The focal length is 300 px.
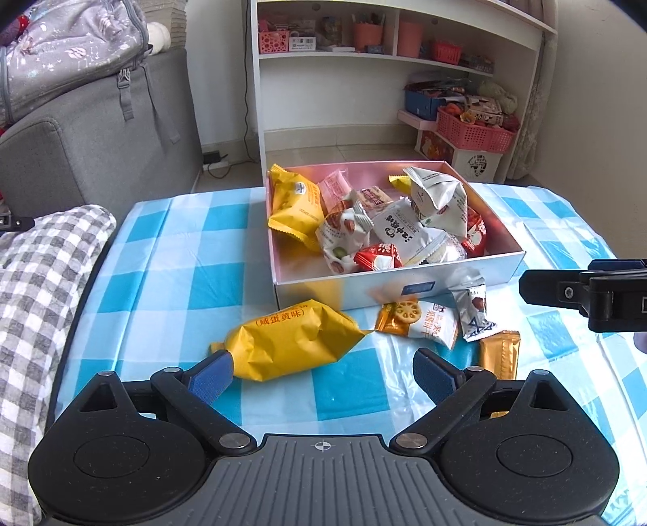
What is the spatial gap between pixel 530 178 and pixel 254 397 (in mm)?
1320

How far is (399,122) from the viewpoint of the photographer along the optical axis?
48.69 inches

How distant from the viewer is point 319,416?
0.207 metres

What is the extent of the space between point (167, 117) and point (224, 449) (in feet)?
2.461

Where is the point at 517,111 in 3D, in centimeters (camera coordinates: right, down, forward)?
(74.4, -64.9, 85.4)

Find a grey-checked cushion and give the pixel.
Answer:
[41, 291]

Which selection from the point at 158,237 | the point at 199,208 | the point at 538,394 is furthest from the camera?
the point at 199,208

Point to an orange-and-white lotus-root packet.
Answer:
(419, 321)

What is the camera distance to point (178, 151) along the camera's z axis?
2.428 feet

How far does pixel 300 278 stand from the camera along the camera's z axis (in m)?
0.294

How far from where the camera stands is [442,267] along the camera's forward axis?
24.8cm

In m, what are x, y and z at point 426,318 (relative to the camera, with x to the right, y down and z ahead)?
(0.089, 0.033, 0.252)

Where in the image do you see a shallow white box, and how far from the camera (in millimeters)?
(404, 285), 256 millimeters

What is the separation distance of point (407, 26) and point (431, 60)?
0.178 meters

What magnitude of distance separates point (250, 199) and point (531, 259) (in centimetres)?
37.9

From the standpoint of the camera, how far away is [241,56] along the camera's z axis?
0.852 m

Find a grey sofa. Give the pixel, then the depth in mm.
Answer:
(100,132), 336 mm

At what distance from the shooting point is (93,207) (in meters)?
0.319

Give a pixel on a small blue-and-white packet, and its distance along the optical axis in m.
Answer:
(474,308), 0.245 m

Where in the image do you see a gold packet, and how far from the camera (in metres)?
(499, 353), 0.223 metres

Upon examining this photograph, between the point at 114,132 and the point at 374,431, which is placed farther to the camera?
the point at 114,132

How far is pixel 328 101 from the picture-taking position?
110.9 cm

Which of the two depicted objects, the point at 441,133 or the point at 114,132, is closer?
the point at 114,132
